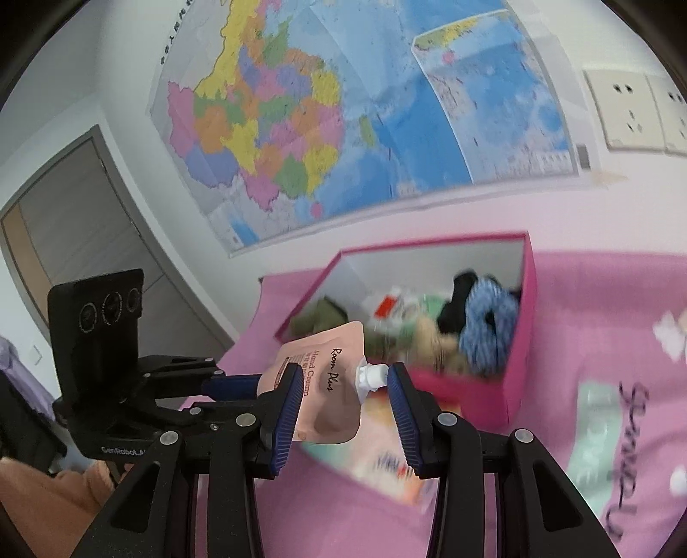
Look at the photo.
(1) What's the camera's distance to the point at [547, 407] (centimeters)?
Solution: About 17.8 centimeters.
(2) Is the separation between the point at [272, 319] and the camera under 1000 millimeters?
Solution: Yes.
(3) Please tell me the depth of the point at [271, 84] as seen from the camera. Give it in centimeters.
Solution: About 30.0 centimeters.
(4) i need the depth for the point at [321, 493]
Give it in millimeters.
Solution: About 222 millimeters.
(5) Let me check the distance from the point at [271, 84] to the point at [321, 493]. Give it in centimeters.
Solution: About 54.9 centimeters.
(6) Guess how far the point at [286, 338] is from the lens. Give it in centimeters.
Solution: About 33.0 centimeters.
